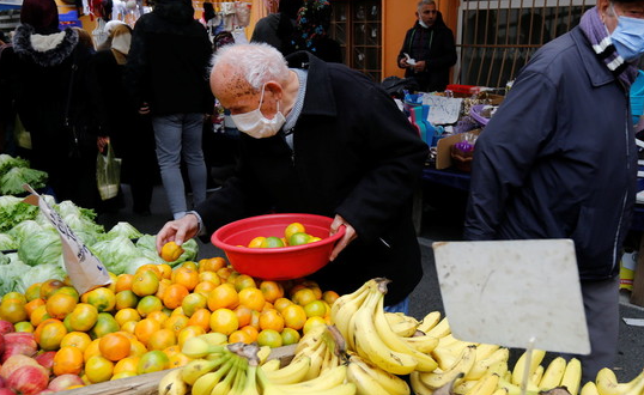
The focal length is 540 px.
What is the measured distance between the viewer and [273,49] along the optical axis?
2173 millimetres

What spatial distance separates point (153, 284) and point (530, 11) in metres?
6.79

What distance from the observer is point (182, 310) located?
2.04 meters

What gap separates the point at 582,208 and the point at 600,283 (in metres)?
0.44

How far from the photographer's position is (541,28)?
720 centimetres

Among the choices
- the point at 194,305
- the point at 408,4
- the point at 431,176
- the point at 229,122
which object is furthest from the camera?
the point at 408,4

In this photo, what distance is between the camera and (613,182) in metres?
2.31

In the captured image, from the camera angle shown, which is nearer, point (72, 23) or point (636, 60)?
point (636, 60)

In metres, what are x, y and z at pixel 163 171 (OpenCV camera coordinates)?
(-1.63, -0.26, 5.59)

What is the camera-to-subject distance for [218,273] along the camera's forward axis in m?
2.26

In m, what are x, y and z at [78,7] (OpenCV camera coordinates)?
(-4.58, -3.57, 10.31)

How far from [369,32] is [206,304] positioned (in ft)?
27.5

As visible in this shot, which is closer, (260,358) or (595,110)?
(260,358)

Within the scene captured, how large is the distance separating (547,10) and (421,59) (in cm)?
174

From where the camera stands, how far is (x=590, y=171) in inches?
89.6

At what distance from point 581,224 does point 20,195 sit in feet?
15.1

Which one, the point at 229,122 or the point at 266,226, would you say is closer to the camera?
the point at 266,226

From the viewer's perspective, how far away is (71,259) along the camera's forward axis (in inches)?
80.9

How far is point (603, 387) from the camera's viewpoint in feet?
4.54

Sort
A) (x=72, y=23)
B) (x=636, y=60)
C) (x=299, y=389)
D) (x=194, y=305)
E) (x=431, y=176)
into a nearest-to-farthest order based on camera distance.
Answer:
(x=299, y=389) < (x=194, y=305) < (x=636, y=60) < (x=431, y=176) < (x=72, y=23)

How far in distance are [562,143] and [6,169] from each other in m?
4.94

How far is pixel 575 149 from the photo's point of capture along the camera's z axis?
7.48ft

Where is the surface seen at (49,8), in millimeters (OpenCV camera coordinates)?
(-2439, -1689, 4917)
